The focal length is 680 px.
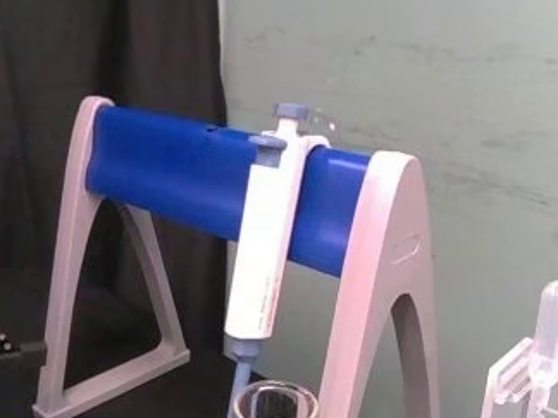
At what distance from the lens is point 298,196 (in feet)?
1.333

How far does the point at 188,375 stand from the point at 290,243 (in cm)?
31.1

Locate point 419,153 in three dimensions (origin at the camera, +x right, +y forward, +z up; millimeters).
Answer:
(167, 839, 65)

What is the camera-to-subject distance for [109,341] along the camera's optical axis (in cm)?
72.8

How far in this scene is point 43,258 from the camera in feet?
3.066

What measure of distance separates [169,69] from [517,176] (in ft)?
1.592

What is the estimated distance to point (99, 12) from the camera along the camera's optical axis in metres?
0.881

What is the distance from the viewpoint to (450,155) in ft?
2.668

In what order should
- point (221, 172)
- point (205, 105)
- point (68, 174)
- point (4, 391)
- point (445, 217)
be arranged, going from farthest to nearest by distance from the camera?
point (205, 105) → point (445, 217) → point (4, 391) → point (68, 174) → point (221, 172)

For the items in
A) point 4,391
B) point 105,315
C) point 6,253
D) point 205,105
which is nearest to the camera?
point 4,391

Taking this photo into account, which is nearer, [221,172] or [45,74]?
[221,172]

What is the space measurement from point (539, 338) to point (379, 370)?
0.648 meters

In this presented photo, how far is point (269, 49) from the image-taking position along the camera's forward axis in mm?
958

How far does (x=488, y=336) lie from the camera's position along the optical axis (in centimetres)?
83.5

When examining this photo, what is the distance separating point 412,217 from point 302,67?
580 mm

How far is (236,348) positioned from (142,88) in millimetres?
620

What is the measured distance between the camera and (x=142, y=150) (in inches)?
19.75

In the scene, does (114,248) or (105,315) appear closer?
(105,315)

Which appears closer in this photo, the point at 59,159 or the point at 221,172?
the point at 221,172

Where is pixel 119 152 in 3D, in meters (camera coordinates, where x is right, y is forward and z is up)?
(-0.124, 0.519, 0.044)

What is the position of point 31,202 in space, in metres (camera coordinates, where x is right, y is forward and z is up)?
(-0.337, 0.898, 0.010)

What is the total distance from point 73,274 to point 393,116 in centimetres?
45.9

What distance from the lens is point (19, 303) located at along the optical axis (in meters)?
0.797
